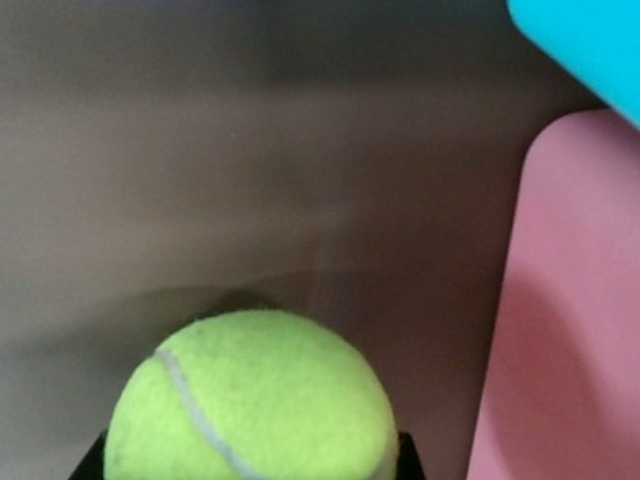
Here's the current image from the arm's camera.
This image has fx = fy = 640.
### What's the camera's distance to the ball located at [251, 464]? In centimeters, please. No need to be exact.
about 12 centimeters

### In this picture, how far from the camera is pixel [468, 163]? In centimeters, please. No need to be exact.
about 15 centimeters

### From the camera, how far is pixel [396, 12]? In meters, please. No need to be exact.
about 0.12 meters

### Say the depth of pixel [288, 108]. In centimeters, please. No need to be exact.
about 13 centimeters

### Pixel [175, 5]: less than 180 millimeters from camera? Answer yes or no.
yes

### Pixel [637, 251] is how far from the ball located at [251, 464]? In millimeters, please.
about 79 millimeters

